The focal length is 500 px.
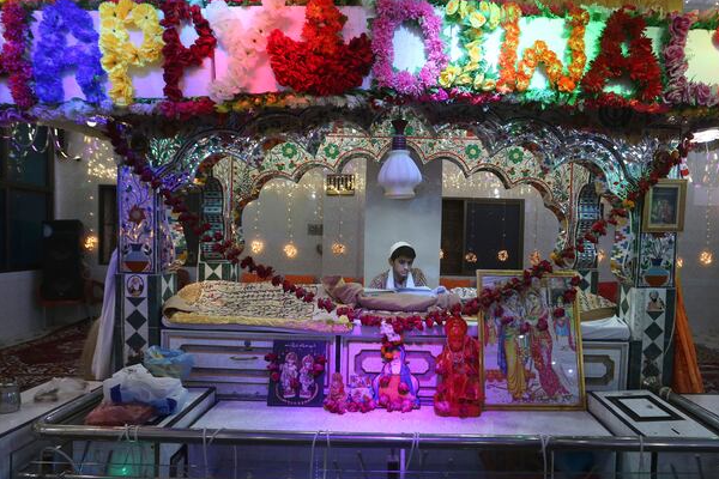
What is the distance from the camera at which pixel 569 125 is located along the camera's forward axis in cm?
356

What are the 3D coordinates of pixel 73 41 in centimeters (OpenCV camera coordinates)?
(-180, -126, 336)

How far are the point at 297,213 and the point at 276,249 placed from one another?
0.86 m

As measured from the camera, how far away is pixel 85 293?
9.94 m

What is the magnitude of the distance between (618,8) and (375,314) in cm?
265

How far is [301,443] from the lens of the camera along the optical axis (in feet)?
8.73

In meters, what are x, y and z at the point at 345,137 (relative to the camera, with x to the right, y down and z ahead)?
(-0.18, -1.45, 7.13)

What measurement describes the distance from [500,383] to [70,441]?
2.74 meters

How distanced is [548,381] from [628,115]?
2.01 meters

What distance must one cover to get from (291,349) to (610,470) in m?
2.32

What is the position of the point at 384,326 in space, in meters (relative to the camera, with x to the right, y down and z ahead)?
(0.19, 0.64, 3.62)

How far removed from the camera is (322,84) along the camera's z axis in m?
3.11

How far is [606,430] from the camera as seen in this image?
10.0 ft

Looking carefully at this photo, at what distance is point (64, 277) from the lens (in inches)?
380

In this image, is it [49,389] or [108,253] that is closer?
[49,389]

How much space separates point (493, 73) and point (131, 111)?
2.34 m

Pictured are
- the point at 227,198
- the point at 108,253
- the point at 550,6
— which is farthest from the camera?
the point at 108,253

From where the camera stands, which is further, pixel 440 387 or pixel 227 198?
pixel 227 198

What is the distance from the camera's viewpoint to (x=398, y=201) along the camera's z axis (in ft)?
21.7

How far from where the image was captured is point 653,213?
3560mm

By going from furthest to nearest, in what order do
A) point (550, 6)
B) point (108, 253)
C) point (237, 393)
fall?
point (108, 253), point (237, 393), point (550, 6)

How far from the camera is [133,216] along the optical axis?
12.5ft
